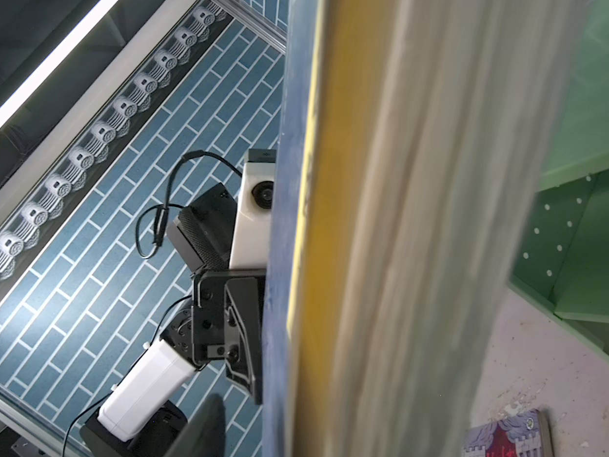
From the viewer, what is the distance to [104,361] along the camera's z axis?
29.08 inches

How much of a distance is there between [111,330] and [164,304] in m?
0.124

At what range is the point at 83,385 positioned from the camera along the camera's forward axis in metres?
0.727

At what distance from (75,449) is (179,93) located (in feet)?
2.607

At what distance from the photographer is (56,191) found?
763mm

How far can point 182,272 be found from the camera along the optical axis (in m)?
0.785

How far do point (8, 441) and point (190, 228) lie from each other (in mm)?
879

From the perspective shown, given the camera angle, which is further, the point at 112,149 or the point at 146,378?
the point at 112,149

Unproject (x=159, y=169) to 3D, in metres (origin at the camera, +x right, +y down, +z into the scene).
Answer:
(-0.361, -0.137, 0.807)

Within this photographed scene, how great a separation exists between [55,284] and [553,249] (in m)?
0.922

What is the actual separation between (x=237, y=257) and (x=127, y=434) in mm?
326

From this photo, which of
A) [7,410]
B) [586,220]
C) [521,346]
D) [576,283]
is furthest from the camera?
[7,410]

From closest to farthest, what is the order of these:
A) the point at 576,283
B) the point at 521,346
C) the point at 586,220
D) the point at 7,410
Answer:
1. the point at 576,283
2. the point at 586,220
3. the point at 521,346
4. the point at 7,410

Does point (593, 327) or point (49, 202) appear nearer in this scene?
point (593, 327)

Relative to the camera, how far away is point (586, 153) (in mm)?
176

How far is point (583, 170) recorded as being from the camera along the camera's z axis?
0.180 m

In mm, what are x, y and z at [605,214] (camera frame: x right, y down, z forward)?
(310, -15, 348)

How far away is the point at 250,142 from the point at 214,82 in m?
0.182

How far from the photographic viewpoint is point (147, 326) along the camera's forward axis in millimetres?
760

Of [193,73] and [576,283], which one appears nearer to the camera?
[576,283]

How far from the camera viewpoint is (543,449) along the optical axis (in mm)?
381

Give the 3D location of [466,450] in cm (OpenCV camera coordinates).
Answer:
(23.0, 29.5, 48.4)

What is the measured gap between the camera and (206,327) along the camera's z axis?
22.4 centimetres
